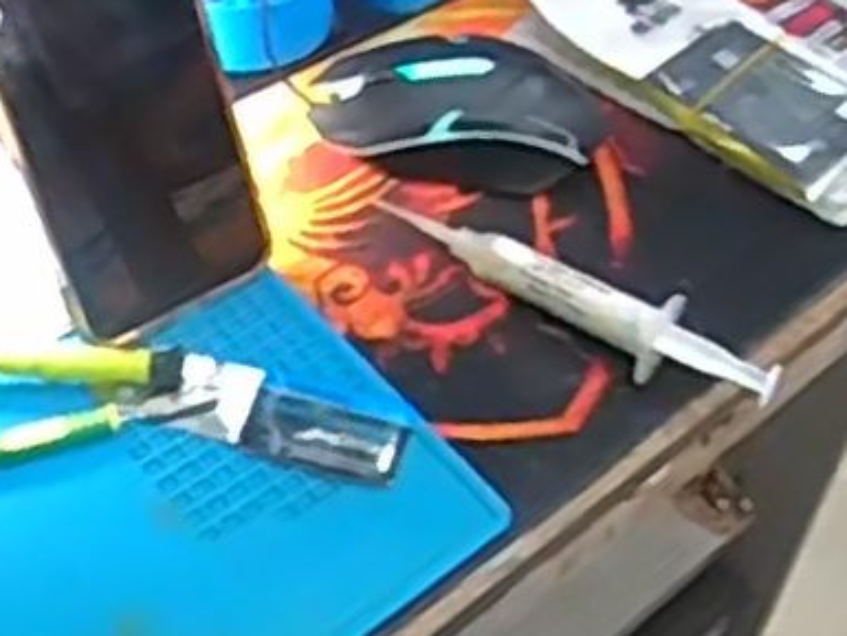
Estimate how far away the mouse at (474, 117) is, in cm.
60.7
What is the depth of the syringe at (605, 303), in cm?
55.0
